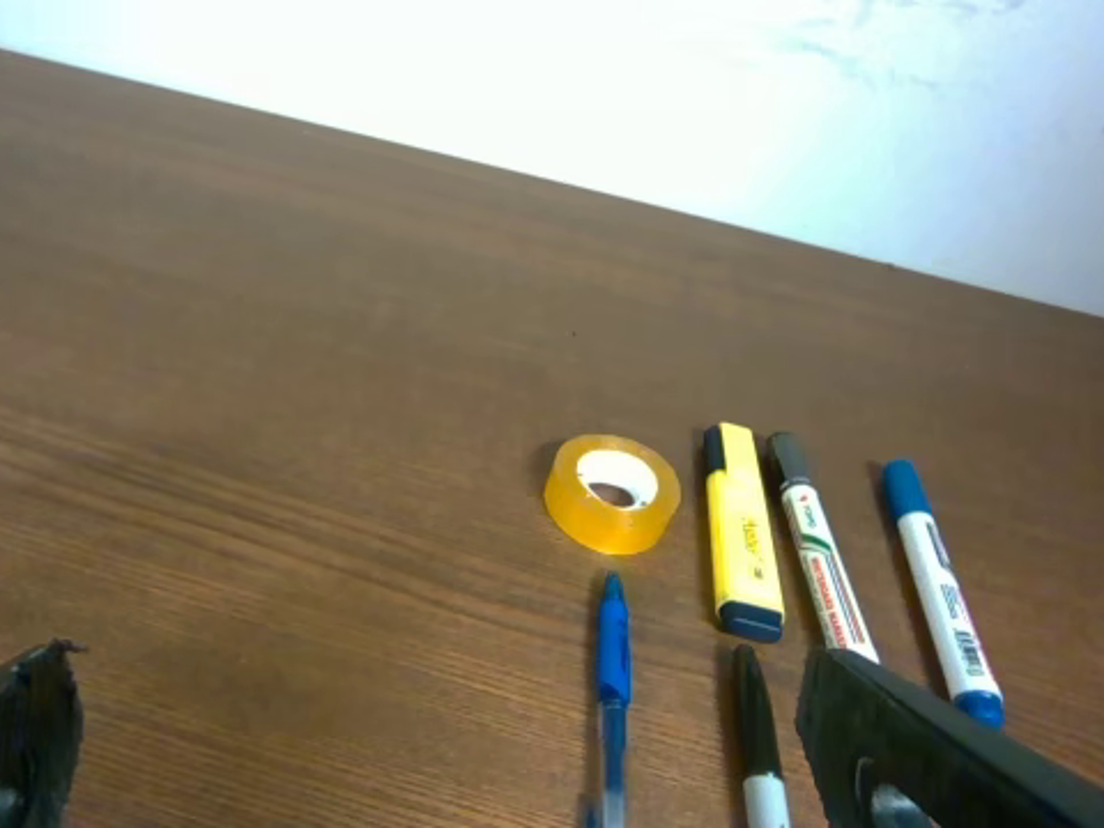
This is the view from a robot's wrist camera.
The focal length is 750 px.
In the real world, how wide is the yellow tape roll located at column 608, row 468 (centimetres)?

It's about 5.2 centimetres across.

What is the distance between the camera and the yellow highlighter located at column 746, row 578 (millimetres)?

The camera is 296 millimetres from the yellow highlighter located at column 746, row 578.

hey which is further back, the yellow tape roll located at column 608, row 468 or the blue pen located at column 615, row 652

The yellow tape roll is the farther one.

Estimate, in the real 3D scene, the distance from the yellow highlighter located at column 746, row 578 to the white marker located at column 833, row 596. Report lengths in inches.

It comes to 1.4 inches.

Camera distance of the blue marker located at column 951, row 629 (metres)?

0.291 metres from the camera.

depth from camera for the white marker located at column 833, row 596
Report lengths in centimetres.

Roughly 29.6 centimetres.

